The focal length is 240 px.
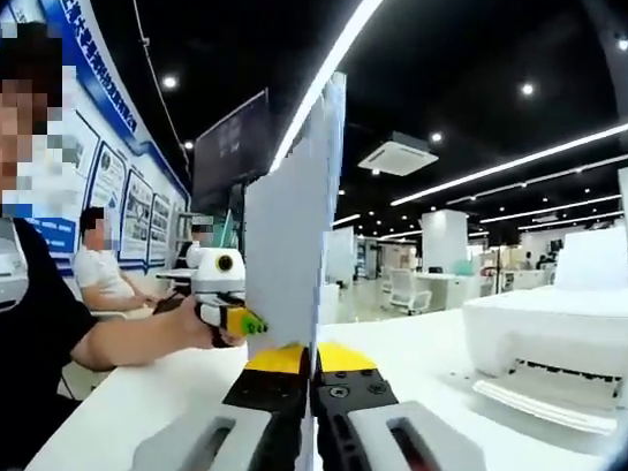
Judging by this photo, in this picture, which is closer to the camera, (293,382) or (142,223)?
(293,382)

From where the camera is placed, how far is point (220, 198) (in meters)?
1.029

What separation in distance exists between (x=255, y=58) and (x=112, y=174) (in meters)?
1.931

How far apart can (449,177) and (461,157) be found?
0.845 meters

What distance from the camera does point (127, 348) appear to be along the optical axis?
292 mm

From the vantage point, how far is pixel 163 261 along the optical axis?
3.808 meters

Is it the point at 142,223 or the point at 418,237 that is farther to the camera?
the point at 418,237

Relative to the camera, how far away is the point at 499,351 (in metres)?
0.279

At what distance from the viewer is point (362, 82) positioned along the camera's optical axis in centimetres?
233.2

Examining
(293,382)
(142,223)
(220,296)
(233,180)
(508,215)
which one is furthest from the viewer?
(508,215)

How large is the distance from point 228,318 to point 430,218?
6204 mm

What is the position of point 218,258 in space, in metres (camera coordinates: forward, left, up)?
(0.318, 0.132, -0.032)

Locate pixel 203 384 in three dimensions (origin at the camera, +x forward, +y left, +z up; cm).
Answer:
(31.1, 17.9, -24.2)

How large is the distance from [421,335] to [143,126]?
3.483 m

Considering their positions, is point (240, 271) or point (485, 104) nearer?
point (240, 271)

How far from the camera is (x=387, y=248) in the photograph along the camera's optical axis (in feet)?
17.634

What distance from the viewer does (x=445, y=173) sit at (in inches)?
166.85

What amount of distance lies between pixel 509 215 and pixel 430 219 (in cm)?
244.6

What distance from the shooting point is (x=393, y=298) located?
3437 mm

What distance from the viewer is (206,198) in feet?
3.555

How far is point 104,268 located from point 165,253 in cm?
324.9

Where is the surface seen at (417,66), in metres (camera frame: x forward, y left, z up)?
(1.921, -1.097, 1.777)

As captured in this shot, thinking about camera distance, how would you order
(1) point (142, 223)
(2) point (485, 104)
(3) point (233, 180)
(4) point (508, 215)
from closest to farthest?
(3) point (233, 180), (2) point (485, 104), (1) point (142, 223), (4) point (508, 215)
